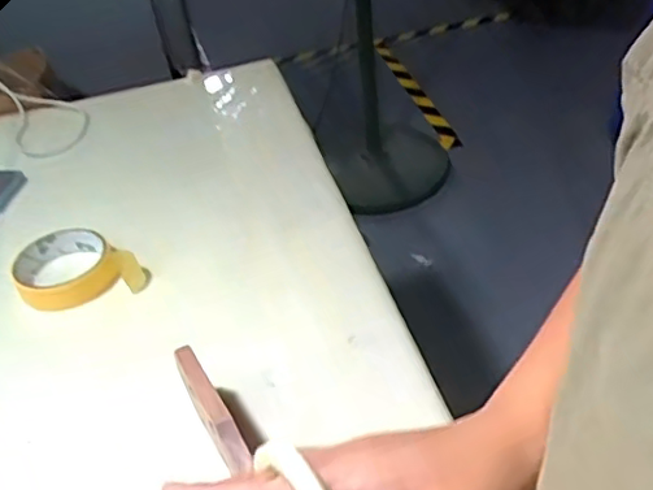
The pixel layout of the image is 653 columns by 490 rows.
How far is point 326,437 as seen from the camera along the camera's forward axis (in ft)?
1.718

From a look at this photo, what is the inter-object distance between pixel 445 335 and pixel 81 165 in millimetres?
1187

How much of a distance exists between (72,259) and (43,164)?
0.624 ft

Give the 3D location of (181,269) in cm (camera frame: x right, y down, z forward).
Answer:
(-13.5, 2.3, 68.1)

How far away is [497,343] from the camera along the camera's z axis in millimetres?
1878

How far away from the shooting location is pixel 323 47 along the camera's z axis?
81.31 inches

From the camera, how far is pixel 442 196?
1774 mm

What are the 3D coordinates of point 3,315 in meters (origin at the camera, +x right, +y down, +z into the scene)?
(-0.287, 0.062, 0.660)

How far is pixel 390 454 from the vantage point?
29.5cm

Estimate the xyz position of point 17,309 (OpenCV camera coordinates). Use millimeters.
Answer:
(-273, 57, 655)

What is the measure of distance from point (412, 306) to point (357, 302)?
1113 millimetres

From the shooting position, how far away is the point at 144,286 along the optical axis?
2.123 ft

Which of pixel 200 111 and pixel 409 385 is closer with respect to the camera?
pixel 409 385

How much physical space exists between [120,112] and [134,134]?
52mm

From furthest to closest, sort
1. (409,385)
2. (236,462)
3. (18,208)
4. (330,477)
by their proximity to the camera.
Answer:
(18,208) → (409,385) → (236,462) → (330,477)

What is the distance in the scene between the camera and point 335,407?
21.04 inches

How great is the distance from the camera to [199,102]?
86.3 centimetres

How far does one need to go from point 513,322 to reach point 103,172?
1.341 m

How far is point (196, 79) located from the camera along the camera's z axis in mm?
903

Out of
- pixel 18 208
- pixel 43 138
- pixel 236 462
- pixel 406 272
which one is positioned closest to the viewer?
pixel 236 462

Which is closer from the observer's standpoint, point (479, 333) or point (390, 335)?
point (390, 335)

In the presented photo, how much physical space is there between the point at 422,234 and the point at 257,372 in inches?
45.53
